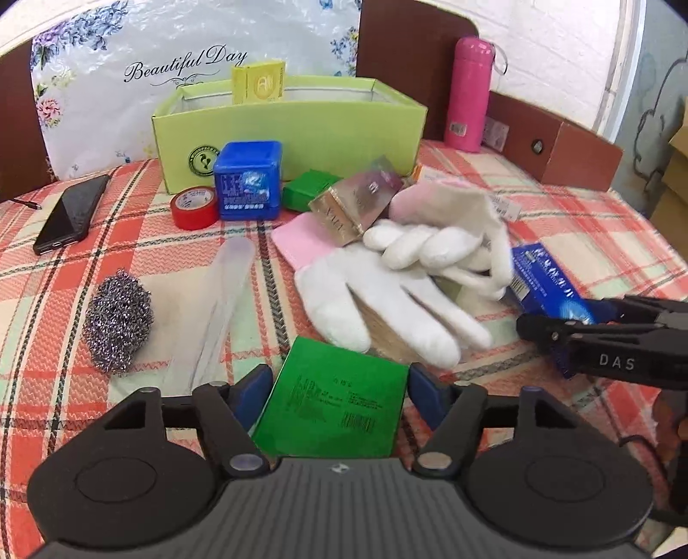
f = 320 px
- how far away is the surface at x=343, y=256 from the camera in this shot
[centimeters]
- 21.7 cm
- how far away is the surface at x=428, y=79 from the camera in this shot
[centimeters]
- 41.8 cm
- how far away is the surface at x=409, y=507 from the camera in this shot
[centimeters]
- 4.7 cm
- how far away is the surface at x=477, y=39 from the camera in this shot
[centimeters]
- 34.3 cm
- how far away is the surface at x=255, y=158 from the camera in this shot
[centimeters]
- 23.7 cm
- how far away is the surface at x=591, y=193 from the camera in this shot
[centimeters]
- 45.8 cm
